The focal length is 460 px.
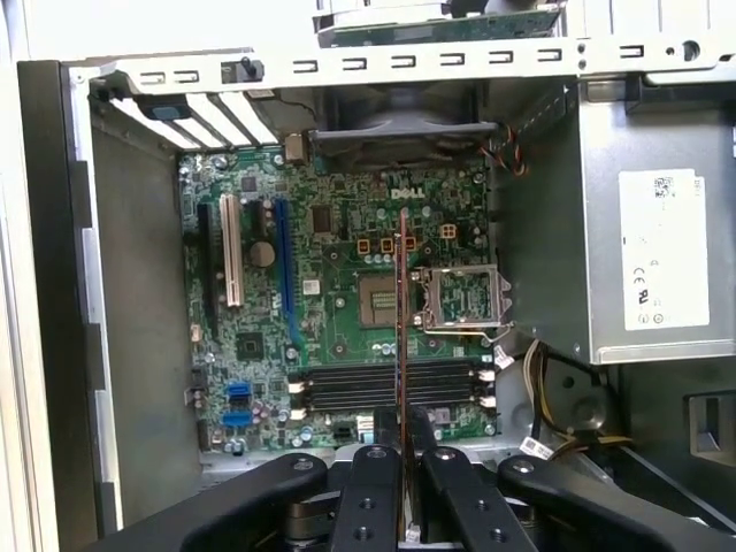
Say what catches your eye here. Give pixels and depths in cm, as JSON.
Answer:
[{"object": "motherboard", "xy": [334, 266], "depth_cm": 36.4}]

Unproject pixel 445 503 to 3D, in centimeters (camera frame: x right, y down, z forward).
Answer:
(1.6, 4.7, 9.5)

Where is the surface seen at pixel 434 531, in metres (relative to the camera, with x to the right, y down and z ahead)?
(0.015, 0.058, 0.104)

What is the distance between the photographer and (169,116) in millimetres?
234

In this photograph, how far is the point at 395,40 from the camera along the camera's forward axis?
0.31m

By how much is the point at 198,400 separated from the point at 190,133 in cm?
20.3

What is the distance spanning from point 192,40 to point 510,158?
0.884ft

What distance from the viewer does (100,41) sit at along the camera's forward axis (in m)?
0.36

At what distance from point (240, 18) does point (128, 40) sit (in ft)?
0.31

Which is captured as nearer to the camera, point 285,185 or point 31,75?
point 31,75

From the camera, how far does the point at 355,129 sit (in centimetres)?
22.4

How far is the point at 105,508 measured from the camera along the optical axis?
218 millimetres

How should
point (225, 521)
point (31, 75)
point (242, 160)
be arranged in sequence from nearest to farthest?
point (225, 521)
point (31, 75)
point (242, 160)

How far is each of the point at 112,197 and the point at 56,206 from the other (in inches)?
2.81

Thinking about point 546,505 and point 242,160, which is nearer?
point 546,505

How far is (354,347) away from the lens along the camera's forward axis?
368 millimetres

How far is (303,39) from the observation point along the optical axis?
36.5cm

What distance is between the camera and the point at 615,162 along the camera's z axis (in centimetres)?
22.0
